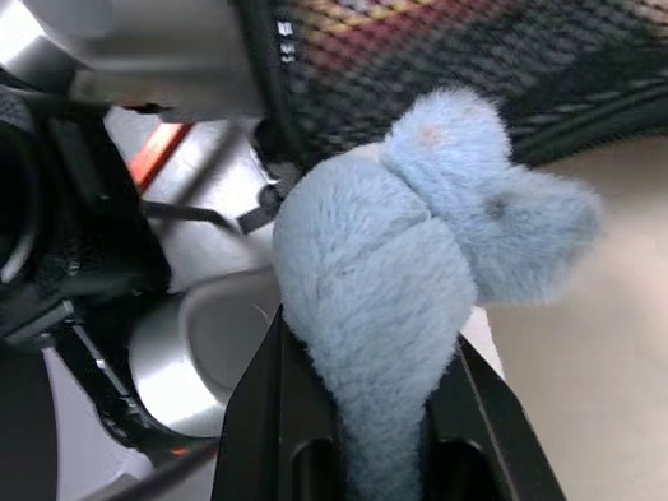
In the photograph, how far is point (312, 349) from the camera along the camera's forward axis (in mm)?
69

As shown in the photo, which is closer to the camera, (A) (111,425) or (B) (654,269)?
(B) (654,269)

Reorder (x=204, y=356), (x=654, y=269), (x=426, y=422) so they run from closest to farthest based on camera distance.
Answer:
1. (x=426, y=422)
2. (x=654, y=269)
3. (x=204, y=356)

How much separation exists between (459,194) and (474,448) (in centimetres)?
3.5

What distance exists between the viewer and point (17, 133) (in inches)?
8.72

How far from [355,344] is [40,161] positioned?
218 mm

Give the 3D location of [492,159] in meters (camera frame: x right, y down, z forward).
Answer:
(0.023, -0.013, 0.075)

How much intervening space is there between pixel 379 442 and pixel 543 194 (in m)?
0.042

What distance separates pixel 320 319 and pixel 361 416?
1.3cm

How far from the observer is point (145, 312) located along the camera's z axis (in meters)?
0.283

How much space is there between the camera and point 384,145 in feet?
0.260

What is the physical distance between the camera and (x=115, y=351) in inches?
10.56

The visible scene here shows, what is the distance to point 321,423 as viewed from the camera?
2.36 inches

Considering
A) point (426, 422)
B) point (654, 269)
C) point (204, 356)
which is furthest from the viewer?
point (204, 356)

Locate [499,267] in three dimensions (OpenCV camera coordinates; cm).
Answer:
(2.3, 0.2, 7.3)

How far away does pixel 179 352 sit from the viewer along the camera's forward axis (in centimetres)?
26.5

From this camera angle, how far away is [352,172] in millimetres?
75

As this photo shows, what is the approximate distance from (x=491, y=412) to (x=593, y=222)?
0.031 metres

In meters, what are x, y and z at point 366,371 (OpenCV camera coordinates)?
(0.004, 0.015, 0.065)

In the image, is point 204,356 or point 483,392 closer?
point 483,392

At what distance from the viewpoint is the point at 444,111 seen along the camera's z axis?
0.078m

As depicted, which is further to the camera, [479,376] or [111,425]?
[111,425]
